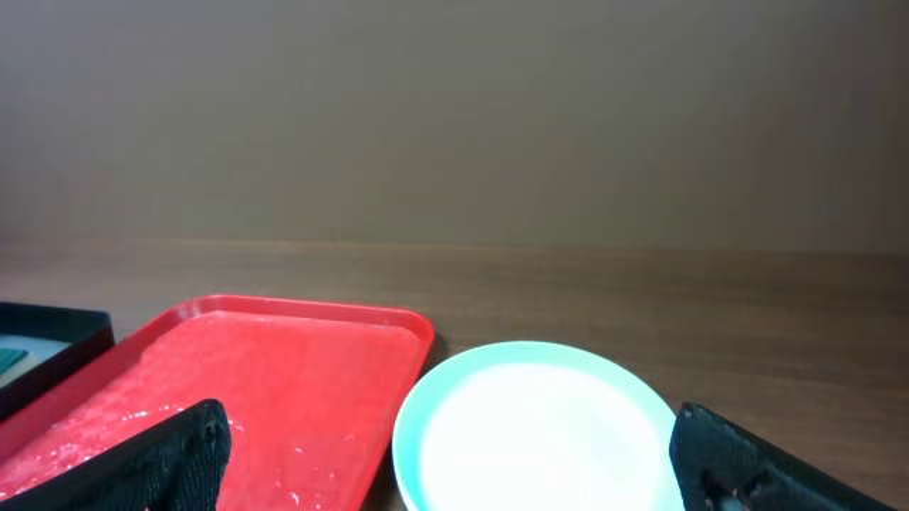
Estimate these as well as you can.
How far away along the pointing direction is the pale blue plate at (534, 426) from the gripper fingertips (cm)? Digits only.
17.3
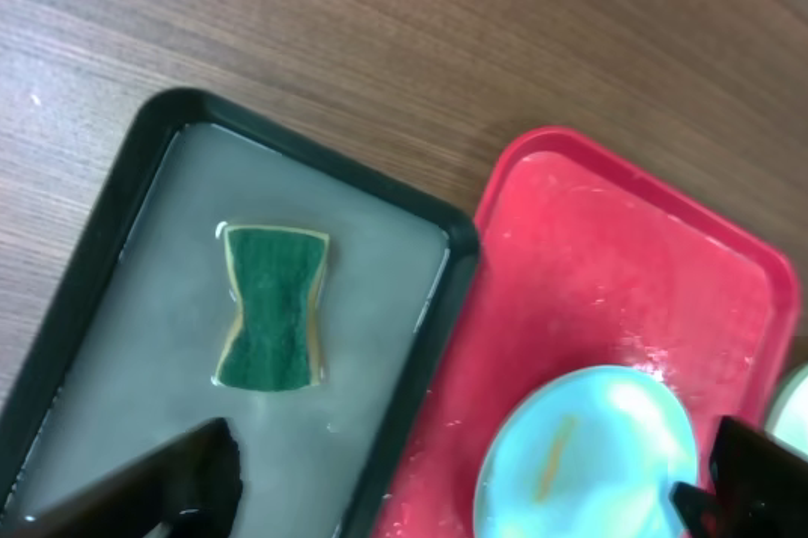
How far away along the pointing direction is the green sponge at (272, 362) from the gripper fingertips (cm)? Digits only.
14.5
